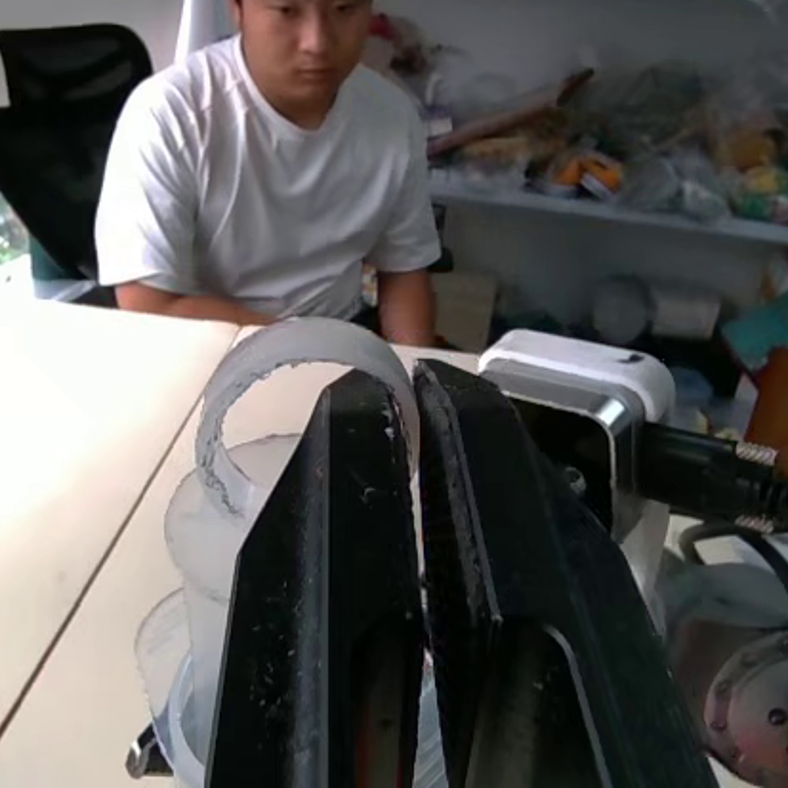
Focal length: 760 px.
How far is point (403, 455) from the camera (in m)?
0.076
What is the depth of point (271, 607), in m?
0.063
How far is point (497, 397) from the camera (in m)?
0.084
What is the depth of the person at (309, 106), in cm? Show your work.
Actual size: about 39.9 cm
Edge pixels: (130, 98), (416, 111)
Apparent size = sqrt((416 - 130)^2 + (111 - 98)^2) = 286 px
Depth = focal length * actual size / apparent size = 760 * 39.9 / 286 = 106.0 cm
